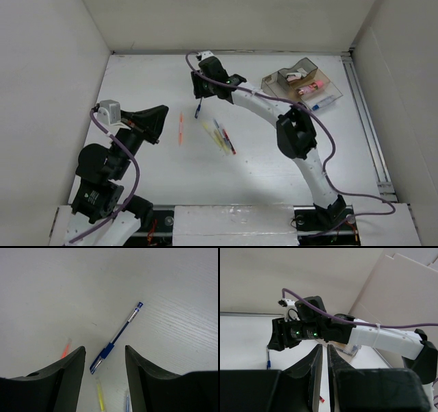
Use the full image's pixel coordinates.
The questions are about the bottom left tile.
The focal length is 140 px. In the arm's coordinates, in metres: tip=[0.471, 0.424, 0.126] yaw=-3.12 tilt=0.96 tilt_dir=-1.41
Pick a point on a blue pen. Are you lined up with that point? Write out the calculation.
Blue pen: at (119, 334)
Spot straight below the gripper: (116, 345)
Error right in the picture ≈ 0.005 m
Error up in the picture ≈ 0.020 m
Picture right, in the arm's axes = (cos(yaw), sin(yaw)) = (cos(-3.12), sin(-3.12)) = (-1.000, -0.022)
Picture up, in the arm's axes = (-sin(yaw), cos(yaw)) = (0.022, -1.000)
Move = error right × picture right + error up × picture up = 0.005 × (-1.000, -0.022) + 0.020 × (0.022, -1.000) = (-0.005, -0.020) m
Goal = tip + move = (0.471, 0.424) + (-0.005, -0.020) = (0.466, 0.404) m
Distance to move = √((-0.005)² + (-0.020)²) = 0.021 m
Lined up (within 0.02 m)? 0.021 ≥ 0.02, so no
